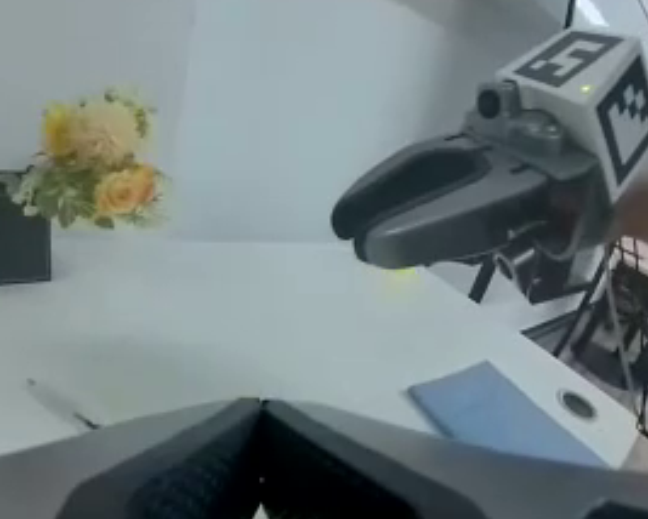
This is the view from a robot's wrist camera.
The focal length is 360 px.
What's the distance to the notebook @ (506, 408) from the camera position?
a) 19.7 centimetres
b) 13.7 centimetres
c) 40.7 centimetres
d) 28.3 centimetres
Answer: c) 40.7 centimetres
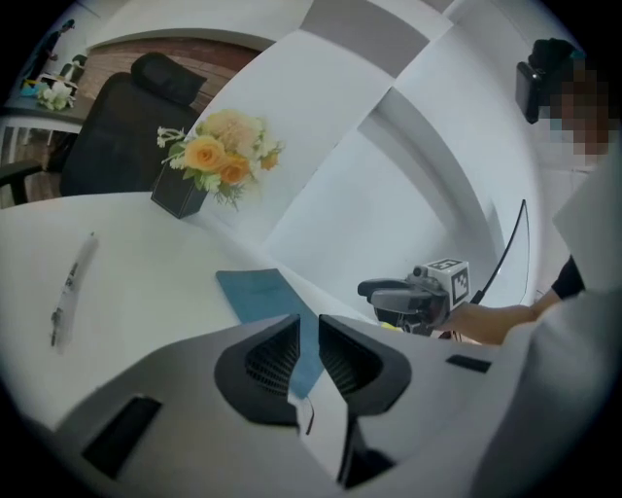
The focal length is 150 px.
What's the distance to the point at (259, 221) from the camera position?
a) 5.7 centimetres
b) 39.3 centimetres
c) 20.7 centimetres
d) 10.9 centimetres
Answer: b) 39.3 centimetres
